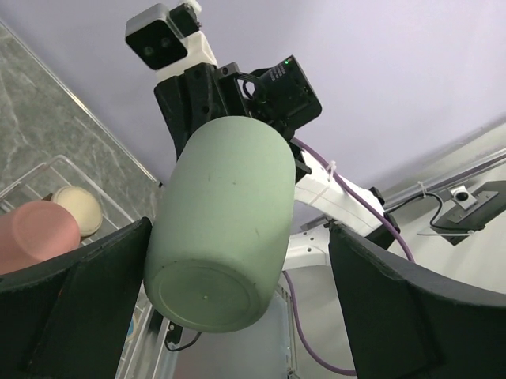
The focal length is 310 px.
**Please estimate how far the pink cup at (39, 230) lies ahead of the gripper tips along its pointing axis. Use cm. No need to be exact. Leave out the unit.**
6

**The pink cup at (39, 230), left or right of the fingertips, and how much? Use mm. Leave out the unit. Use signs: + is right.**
-179

